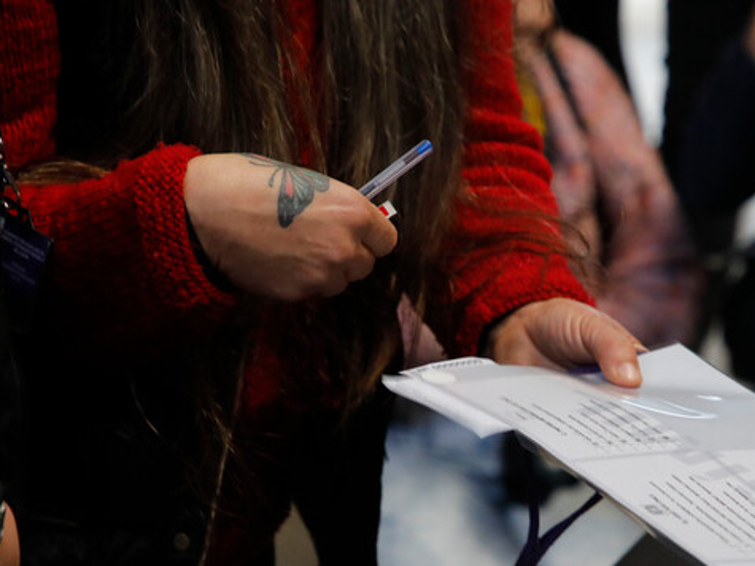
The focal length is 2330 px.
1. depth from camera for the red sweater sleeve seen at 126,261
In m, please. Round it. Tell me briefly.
Depth: 1.4 m.
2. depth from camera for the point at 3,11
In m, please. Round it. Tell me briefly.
Depth: 1.4 m.
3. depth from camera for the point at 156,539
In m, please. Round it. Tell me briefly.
Depth: 1.5 m.
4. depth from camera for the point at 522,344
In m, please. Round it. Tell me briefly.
Depth: 1.6 m.
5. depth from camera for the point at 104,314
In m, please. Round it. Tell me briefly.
Depth: 1.5 m.
